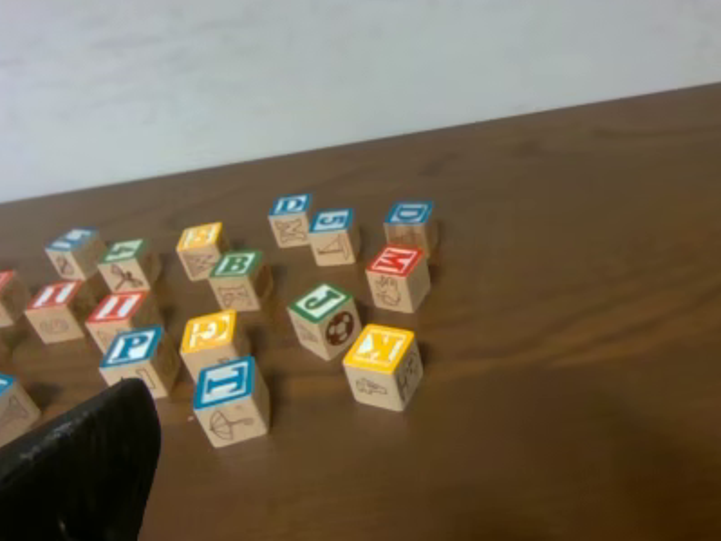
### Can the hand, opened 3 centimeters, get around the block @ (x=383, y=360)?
Nope

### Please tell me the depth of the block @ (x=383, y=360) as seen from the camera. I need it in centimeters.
30.0 centimeters

